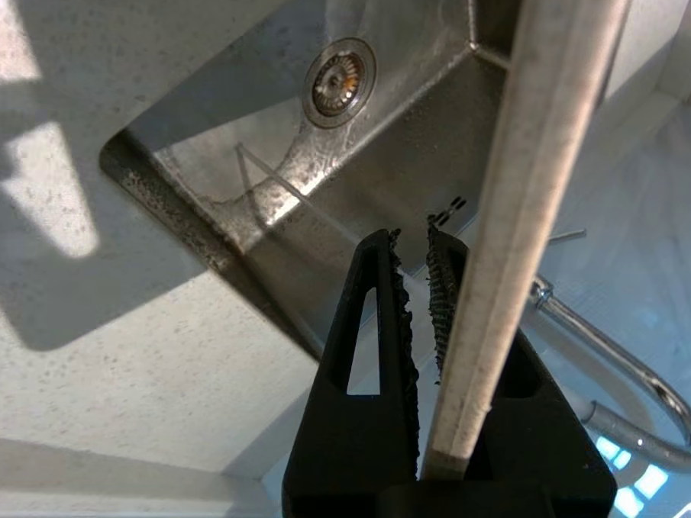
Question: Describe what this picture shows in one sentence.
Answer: A black gripper is held over a wet stainless steel sink set in a light speckled countertop, with a pale bar running along the right side of the gripper and chrome metal tubing at the right edge.

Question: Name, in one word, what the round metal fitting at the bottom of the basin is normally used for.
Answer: Draining

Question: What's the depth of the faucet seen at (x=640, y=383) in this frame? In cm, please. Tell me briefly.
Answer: Maybe 51.9 centimetres.

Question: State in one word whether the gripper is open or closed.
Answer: Open

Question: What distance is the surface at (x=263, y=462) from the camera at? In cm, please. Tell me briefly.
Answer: It's 60.3 centimetres away.

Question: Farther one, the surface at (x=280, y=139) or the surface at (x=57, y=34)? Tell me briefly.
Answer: That would be the surface at (x=280, y=139).

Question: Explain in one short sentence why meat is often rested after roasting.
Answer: Resting lets the juices settle back into the meat so it stays moist when cut.

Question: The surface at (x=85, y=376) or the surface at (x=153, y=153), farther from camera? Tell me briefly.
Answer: Looks like the surface at (x=153, y=153).

